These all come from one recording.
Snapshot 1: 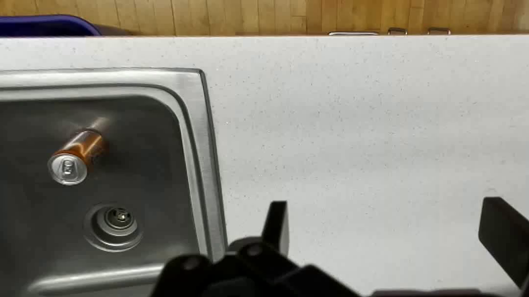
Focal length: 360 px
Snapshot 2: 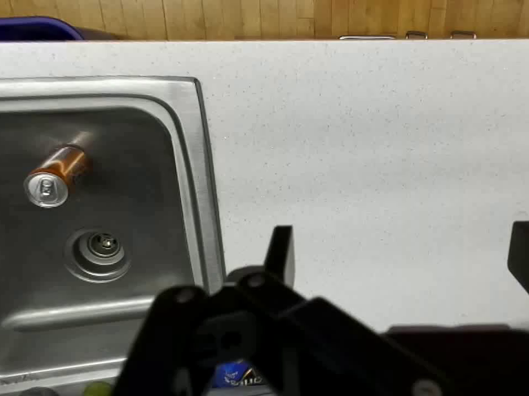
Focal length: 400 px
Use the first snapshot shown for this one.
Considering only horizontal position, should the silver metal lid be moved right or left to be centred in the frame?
Right.

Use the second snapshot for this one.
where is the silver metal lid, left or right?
Left.

